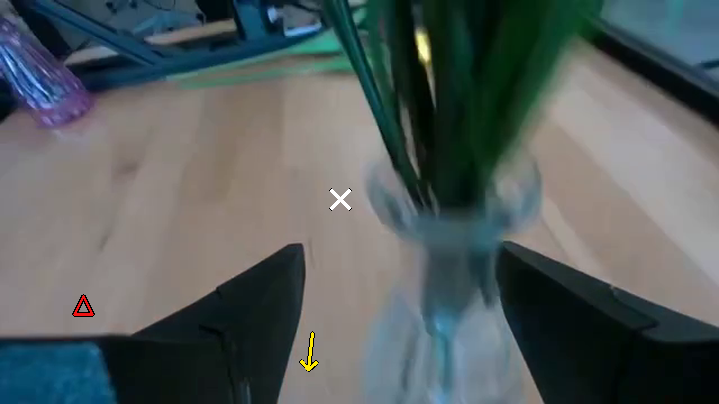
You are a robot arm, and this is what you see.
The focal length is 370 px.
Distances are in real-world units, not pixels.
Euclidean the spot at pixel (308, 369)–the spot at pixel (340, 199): 5 inches.
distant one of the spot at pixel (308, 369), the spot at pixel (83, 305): The spot at pixel (83, 305).
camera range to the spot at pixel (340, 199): 11 inches.
